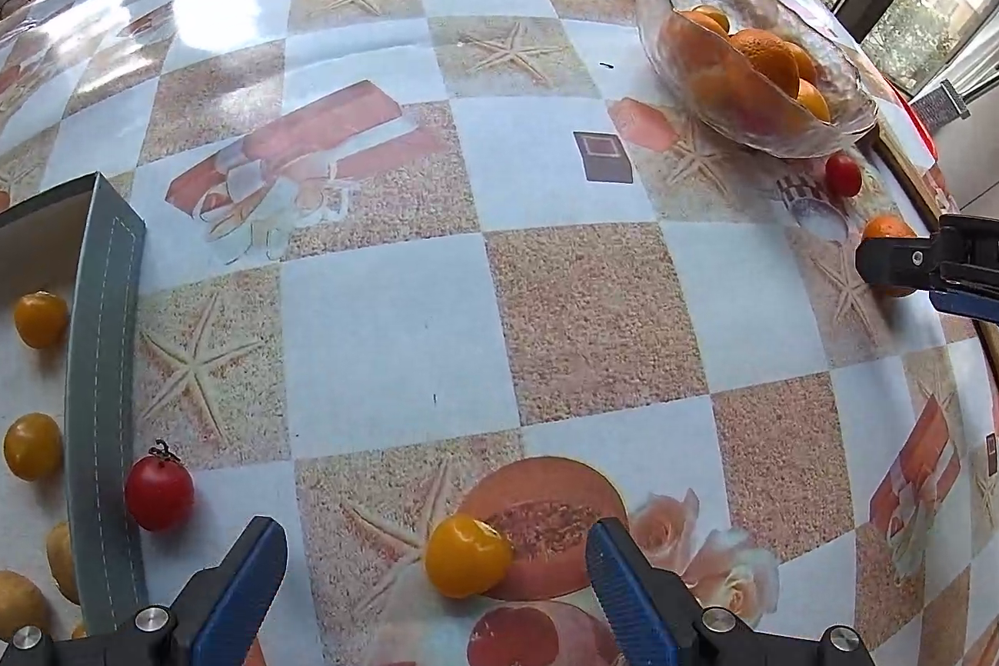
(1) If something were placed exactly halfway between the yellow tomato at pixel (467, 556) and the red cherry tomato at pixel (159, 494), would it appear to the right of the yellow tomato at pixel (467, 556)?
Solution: no
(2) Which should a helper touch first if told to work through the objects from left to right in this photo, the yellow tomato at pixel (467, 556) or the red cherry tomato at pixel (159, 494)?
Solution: the red cherry tomato
